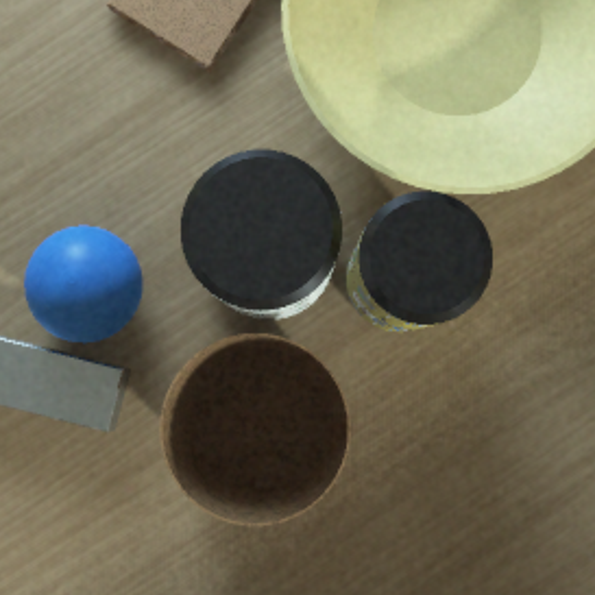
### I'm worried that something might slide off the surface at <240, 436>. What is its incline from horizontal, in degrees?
Roughly 0 deg.

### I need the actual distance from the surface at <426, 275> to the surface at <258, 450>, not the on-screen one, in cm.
Roughly 16.8 centimetres.

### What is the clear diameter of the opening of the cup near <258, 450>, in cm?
Roughly 7.9 centimetres.

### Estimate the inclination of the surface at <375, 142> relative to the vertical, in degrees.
Roughly 44 deg.

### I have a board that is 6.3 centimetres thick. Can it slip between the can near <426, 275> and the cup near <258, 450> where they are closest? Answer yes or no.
No.

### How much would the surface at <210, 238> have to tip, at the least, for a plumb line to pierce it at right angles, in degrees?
Roughly 0 deg.

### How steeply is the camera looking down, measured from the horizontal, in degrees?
Roughly 87 deg.

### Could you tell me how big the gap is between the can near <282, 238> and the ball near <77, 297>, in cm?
Roughly 3.0 centimetres.

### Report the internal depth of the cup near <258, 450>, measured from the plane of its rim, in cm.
Roughly 8.8 centimetres.

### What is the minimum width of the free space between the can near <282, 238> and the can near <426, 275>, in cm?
Roughly 0.7 centimetres.

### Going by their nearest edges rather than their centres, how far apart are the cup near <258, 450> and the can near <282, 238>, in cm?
Roughly 0.9 centimetres.

